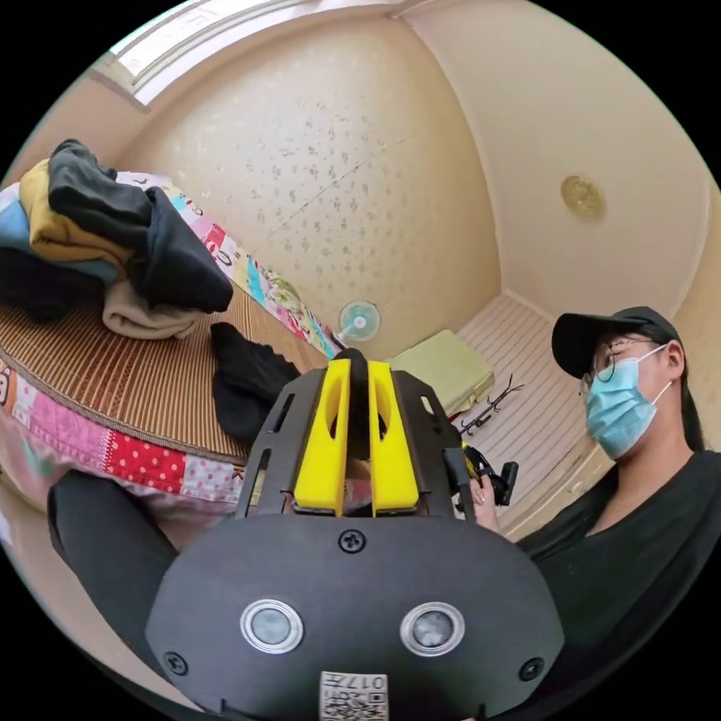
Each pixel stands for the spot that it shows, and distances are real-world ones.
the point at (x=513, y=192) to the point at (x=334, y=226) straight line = 2.31 m
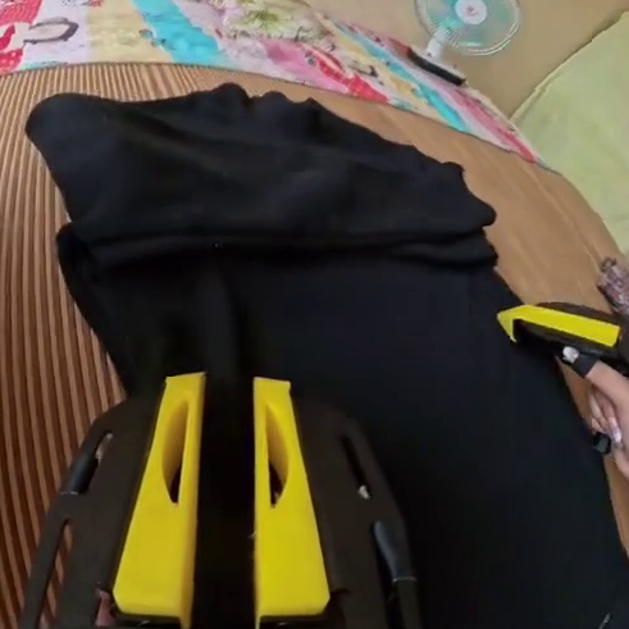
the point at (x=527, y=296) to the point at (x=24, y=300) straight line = 0.66 m
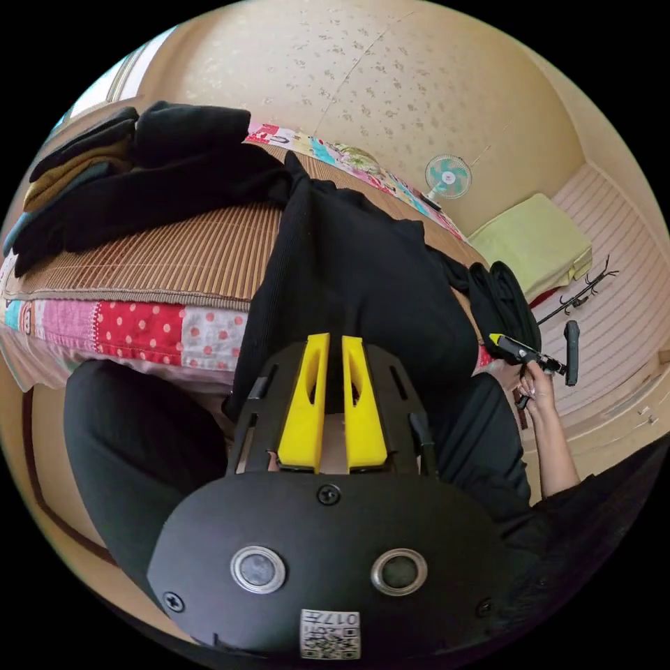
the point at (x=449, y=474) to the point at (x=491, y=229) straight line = 2.98 m
